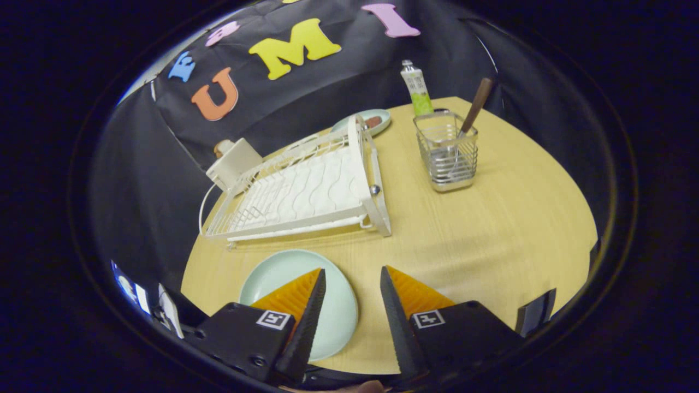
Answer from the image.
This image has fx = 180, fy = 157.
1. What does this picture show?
A gripper with two orange-and-black fingers reaches over a light wooden table that holds a pale green plate, a white dish rack, a metal basket and a bottle, with colorful letters on a dark cloth behind.
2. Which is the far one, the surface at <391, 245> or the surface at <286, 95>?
surface at <286, 95>
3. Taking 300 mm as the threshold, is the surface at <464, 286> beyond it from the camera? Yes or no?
No.
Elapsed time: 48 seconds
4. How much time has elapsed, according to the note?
The elapsed time is 48 seconds.
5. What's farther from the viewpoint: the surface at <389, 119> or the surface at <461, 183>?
surface at <389, 119>
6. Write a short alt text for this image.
A wide-angle view of a gripper above a table with a dish rack and a plate.
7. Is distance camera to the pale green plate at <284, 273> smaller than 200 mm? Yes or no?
No.
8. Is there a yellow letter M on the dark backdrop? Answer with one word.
Yes
